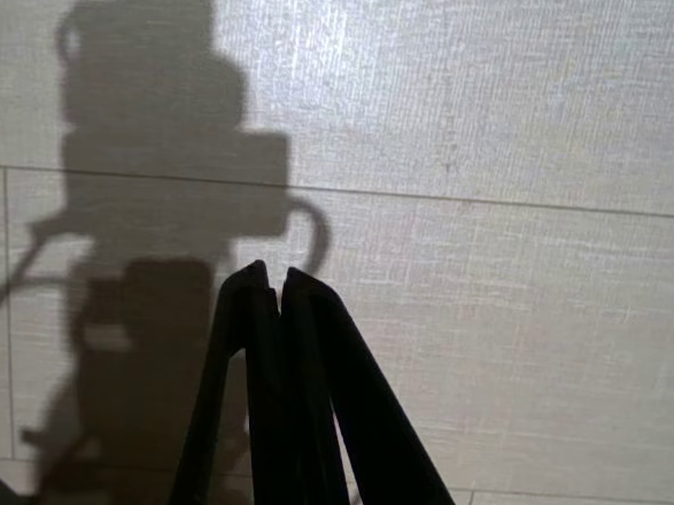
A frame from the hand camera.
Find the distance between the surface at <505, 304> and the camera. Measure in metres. 0.480 m
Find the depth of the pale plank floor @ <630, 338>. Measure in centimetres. 49.8 cm
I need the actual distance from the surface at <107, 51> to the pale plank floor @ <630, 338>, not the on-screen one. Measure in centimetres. 36.5 cm
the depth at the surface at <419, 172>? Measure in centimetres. 45.0 cm
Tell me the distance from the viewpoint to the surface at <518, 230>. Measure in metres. 0.468 m
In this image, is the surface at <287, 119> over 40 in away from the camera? no
